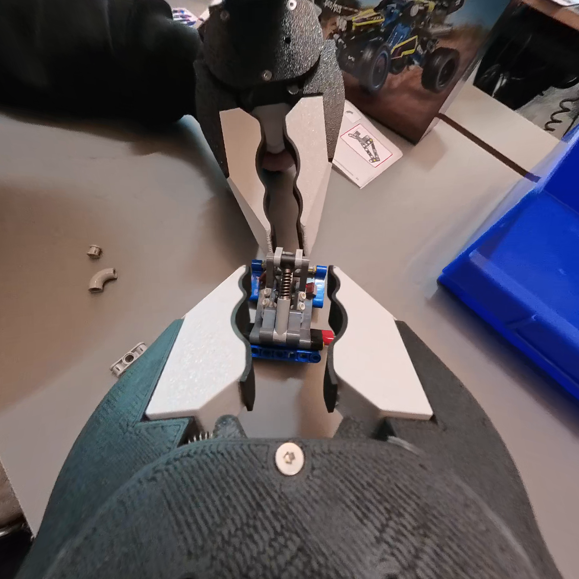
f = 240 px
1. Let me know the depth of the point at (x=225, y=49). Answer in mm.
Maybe 147 mm.
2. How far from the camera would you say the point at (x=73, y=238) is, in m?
0.190 m or so.
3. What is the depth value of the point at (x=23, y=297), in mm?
Looks like 165 mm.
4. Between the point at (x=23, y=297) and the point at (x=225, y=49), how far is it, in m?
Around 0.208 m.
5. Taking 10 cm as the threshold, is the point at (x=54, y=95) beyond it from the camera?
Yes.
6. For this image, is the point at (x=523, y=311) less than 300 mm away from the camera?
Yes.
